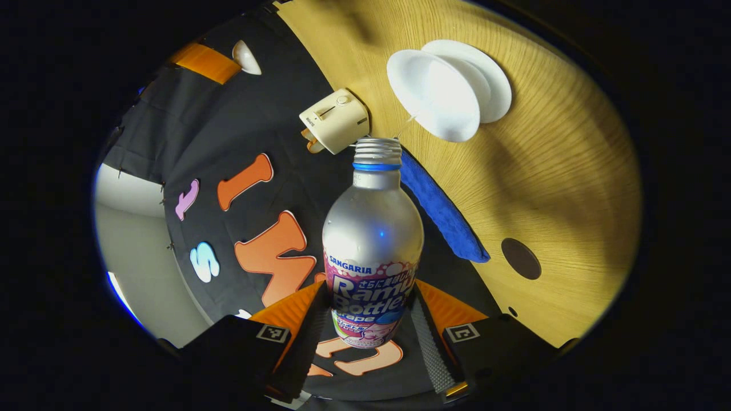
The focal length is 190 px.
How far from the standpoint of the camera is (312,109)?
416mm

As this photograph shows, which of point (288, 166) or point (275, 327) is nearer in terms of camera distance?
point (275, 327)

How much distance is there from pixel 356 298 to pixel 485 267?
435 millimetres

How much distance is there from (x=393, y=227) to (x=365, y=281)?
0.034 metres

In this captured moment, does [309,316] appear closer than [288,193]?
Yes

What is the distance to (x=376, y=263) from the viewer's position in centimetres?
8.2

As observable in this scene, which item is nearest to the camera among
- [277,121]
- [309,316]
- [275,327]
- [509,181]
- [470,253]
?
[275,327]

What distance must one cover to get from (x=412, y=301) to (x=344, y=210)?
0.292 ft

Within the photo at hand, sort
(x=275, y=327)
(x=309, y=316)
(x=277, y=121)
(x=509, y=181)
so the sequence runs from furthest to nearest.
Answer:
(x=277, y=121) → (x=509, y=181) → (x=309, y=316) → (x=275, y=327)

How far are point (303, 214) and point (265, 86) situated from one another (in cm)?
55.9

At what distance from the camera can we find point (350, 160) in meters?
0.582

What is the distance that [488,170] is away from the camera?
18.1 cm

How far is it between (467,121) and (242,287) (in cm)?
77.9

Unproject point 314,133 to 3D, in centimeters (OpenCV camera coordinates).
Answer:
(-13.4, -22.2, 43.1)

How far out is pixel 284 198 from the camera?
0.547m

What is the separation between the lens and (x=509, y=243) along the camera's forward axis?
215mm

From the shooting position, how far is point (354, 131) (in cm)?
49.1

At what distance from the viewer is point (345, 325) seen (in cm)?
10.7

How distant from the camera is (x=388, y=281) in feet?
0.282

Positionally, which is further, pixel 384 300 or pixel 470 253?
pixel 470 253

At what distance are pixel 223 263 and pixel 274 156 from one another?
0.510m

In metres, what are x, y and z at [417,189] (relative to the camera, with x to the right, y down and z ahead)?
(0.133, -0.054, 0.452)

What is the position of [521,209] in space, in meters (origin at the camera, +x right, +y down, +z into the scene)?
(0.180, 0.001, 0.154)
